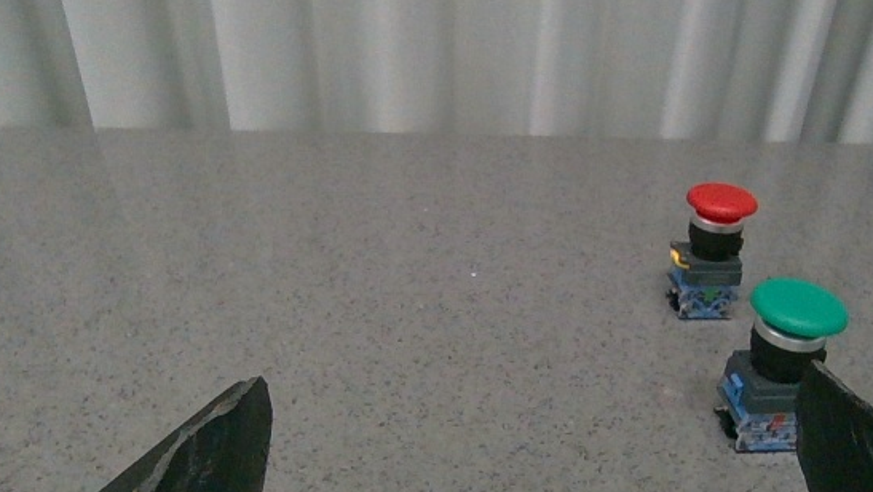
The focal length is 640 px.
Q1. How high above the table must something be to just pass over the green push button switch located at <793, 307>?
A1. 75 millimeters

